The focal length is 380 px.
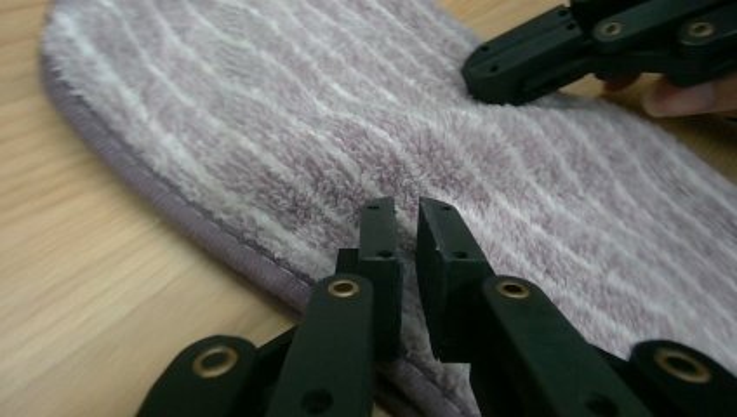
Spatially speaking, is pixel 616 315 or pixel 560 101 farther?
pixel 560 101

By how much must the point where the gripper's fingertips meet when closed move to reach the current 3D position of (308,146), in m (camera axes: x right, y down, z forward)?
(-0.028, -0.026, 0.001)

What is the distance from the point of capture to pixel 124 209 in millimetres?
107

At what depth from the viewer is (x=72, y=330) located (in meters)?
0.090

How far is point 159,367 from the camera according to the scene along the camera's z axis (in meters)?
0.090

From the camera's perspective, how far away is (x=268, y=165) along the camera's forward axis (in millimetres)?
109

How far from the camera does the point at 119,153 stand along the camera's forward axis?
0.095 meters

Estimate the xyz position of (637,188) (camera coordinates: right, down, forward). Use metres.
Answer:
(0.108, -0.008, 0.151)

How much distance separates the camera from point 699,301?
5.15 inches

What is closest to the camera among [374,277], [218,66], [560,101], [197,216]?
[374,277]

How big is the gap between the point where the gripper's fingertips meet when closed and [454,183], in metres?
0.023

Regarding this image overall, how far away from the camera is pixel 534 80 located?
0.449 feet

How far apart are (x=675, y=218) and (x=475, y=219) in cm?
9.9

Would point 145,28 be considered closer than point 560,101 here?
Yes

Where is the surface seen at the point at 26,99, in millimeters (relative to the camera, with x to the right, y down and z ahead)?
(-105, -33, 115)

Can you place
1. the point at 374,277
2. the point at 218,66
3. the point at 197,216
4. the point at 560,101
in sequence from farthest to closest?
1. the point at 560,101
2. the point at 218,66
3. the point at 197,216
4. the point at 374,277

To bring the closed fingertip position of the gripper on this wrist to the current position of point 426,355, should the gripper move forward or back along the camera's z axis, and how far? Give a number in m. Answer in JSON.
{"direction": "back", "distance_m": 0.029}

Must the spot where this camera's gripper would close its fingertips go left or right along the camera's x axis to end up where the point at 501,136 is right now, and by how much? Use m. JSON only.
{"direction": "right", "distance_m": 0.039}

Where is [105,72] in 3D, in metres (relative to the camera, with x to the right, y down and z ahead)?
(-0.081, -0.042, 0.115)

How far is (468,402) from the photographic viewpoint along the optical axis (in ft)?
0.270

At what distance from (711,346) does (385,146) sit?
11.2 cm

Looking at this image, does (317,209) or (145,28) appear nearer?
(317,209)

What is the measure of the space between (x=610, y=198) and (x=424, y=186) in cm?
8.5

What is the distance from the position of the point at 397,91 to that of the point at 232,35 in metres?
0.062

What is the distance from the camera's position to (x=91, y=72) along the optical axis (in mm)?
113

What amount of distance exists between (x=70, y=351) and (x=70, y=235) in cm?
3.1

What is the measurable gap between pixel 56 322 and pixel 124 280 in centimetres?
1.6
